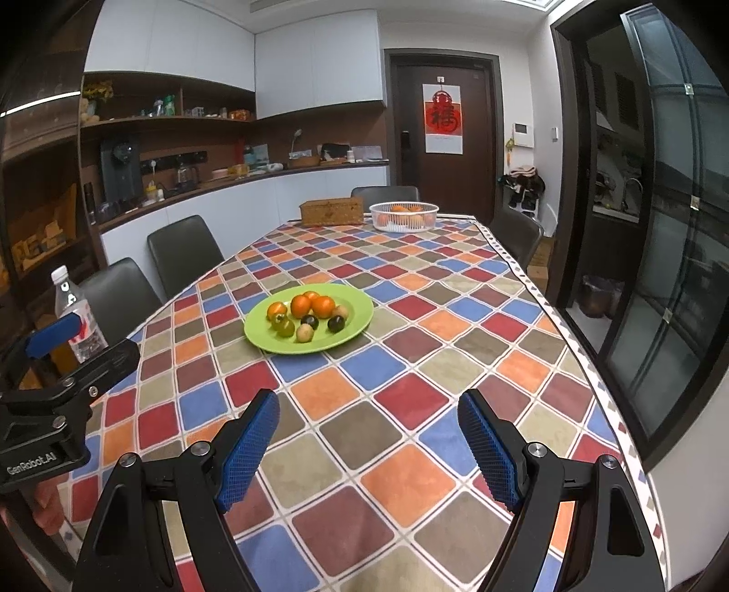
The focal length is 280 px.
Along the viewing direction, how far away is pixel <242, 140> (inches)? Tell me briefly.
Pixel <242, 140> has a depth from the camera of 80.0 in.
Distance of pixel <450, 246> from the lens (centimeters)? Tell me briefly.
Pixel <450, 246> has a depth from the camera of 80.7 cm.
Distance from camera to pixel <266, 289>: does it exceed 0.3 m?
Yes.
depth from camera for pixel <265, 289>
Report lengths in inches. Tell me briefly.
The distance from the camera to pixel <265, 289> is 23.9 in.
